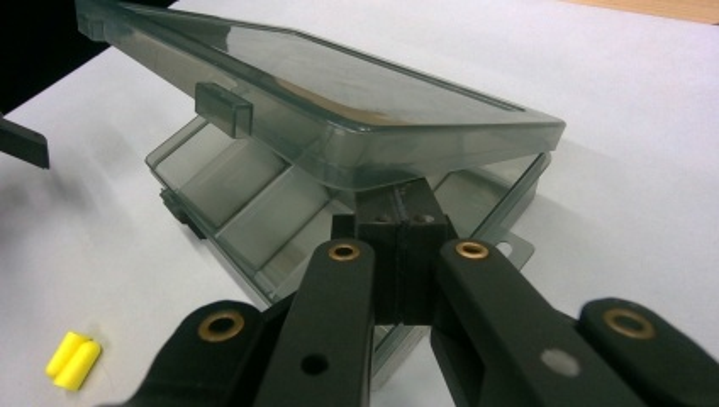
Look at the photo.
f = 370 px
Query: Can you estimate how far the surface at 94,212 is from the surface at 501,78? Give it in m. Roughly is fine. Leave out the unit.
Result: 0.32
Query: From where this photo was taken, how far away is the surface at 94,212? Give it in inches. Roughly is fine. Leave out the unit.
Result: 11
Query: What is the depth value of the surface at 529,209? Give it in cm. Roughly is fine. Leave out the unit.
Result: 19
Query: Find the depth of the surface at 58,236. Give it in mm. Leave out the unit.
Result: 279
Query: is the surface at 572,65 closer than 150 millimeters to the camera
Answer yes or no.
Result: No
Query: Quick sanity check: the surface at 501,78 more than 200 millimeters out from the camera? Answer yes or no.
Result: Yes
